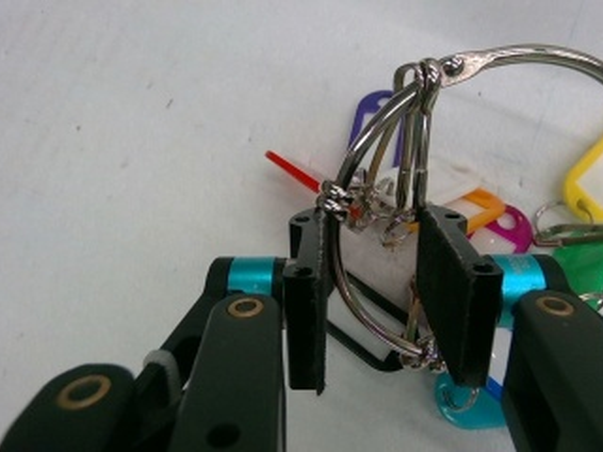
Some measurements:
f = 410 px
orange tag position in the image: 479,204
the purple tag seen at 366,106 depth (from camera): 167mm
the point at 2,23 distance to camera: 219mm
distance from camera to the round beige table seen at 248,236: No round beige table visible
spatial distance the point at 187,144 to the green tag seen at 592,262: 158mm
